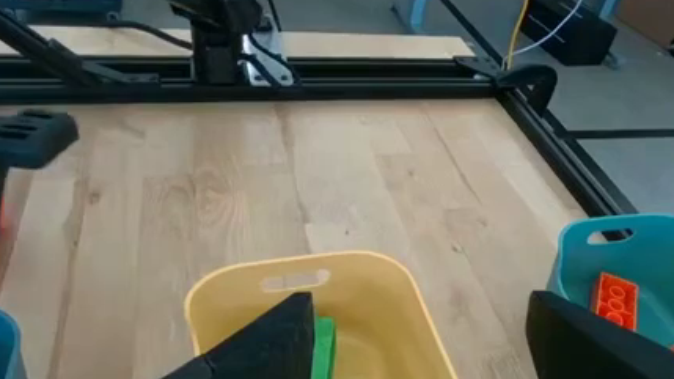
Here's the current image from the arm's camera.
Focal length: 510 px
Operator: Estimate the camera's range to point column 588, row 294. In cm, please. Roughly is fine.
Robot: 42 centimetres.
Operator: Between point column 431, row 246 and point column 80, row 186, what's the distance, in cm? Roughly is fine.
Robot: 32 centimetres.
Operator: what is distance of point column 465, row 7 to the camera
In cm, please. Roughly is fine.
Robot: 324 centimetres.
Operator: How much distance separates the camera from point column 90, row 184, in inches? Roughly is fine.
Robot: 19 inches.
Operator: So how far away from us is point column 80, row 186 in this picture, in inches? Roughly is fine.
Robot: 19 inches.
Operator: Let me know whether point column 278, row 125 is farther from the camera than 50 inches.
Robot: No.
